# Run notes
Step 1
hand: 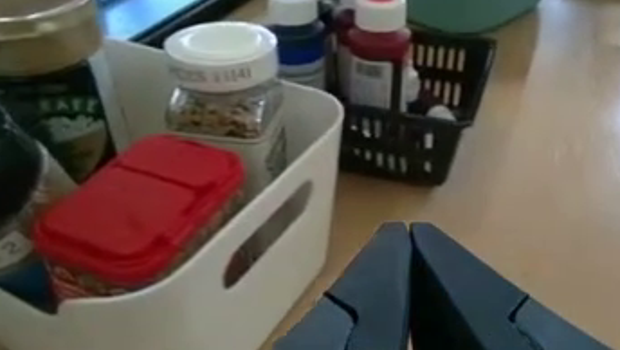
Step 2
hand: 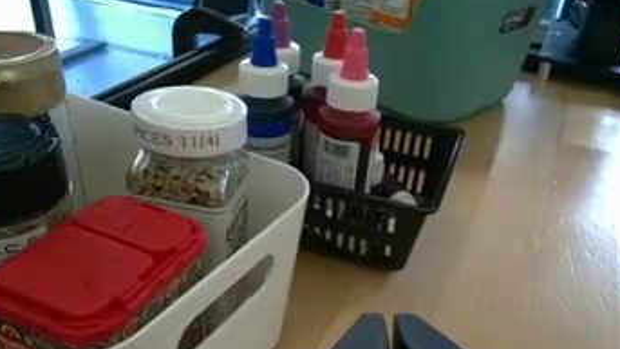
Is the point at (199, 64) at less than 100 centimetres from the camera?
Yes

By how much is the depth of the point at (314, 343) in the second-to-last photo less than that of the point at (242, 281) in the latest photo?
17.6 centimetres

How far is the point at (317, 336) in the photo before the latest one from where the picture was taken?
About 6.5 centimetres

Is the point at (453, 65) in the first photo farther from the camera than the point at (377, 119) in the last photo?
Yes

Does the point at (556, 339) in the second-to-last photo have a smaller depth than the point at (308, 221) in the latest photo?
Yes

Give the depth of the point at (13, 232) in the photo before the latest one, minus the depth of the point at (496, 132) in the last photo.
-29.4 centimetres

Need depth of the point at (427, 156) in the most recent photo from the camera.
About 38.9 centimetres

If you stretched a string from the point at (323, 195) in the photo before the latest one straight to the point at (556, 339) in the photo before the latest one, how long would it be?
About 19.4 centimetres

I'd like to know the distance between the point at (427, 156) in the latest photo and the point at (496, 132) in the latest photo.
About 13.6 centimetres

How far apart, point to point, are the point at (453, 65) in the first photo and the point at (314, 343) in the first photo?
About 35.2 centimetres

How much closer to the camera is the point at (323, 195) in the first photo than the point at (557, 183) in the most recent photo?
17.1 centimetres

